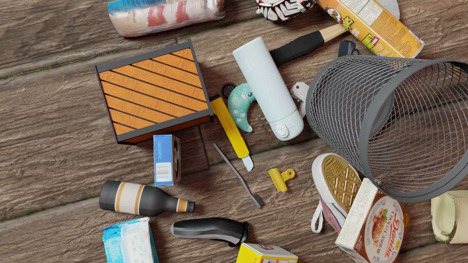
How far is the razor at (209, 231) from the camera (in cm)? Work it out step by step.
Opposite edges: (174, 223), (248, 236)
True span parallel to the image plane ≈ 15.3 cm
Apparent span = √((248 - 174)² + (236 - 223)²) = 75 px
Focal length ≈ 340 px
Distance from the camera = focal length × true span / apparent span = 340 × 15.3 / 75 = 69.4 cm
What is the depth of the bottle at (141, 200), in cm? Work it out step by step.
Opposite edges: (100, 194), (194, 208)
True span parallel to the image plane ≈ 19.1 cm
Apparent span = √((194 - 100)² + (208 - 194)²) = 95 px
Distance from the camera = focal length × true span / apparent span = 340 × 19.1 / 95 = 68.4 cm
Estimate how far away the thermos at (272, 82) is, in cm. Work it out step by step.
Opposite edges: (246, 43), (294, 137)
True span parallel to the image plane ≈ 21.1 cm
Apparent span = √((294 - 246)² + (137 - 43)²) = 106 px
Distance from the camera = focal length × true span / apparent span = 340 × 21.1 / 106 = 67.7 cm
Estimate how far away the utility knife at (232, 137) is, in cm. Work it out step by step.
Opposite edges: (212, 96), (251, 169)
True span parallel to the image plane ≈ 17.3 cm
Apparent span = √((251 - 212)² + (169 - 96)²) = 83 px
Distance from the camera = focal length × true span / apparent span = 340 × 17.3 / 83 = 70.9 cm
